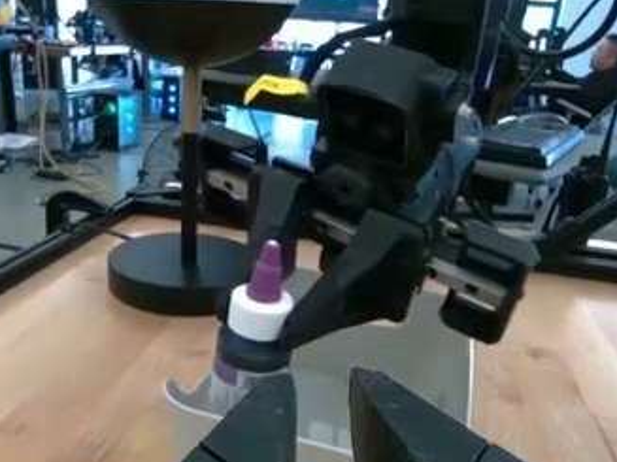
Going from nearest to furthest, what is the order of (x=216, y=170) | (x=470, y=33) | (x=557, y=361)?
(x=470, y=33)
(x=216, y=170)
(x=557, y=361)

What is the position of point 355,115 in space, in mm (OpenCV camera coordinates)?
(21, -53, 295)

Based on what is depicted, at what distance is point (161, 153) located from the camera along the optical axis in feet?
11.705

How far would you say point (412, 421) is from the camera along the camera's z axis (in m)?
0.082

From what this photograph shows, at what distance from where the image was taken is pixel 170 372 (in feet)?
1.413

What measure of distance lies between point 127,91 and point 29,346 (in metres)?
4.515

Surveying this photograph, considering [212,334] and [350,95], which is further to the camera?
[212,334]

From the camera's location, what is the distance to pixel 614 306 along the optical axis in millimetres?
644

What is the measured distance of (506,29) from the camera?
34.6 centimetres

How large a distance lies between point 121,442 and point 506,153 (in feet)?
2.663

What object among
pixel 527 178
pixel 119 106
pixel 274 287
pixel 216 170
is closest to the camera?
pixel 274 287

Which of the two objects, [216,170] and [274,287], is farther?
[216,170]

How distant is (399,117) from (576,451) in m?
0.262

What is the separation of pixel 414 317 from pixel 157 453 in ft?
0.616

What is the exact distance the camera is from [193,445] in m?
0.262

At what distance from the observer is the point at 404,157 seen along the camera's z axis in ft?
0.976

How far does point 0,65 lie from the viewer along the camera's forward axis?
13.907 feet

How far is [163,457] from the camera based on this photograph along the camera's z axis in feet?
1.128

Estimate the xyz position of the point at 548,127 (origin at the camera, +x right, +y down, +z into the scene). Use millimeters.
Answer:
(468, -202, 1261)

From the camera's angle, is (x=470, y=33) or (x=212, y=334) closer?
(x=470, y=33)

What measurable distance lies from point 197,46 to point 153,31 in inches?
1.37

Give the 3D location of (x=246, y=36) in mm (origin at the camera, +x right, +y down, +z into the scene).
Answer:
(-50, -152, 491)

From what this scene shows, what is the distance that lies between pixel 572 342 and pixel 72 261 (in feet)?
1.590
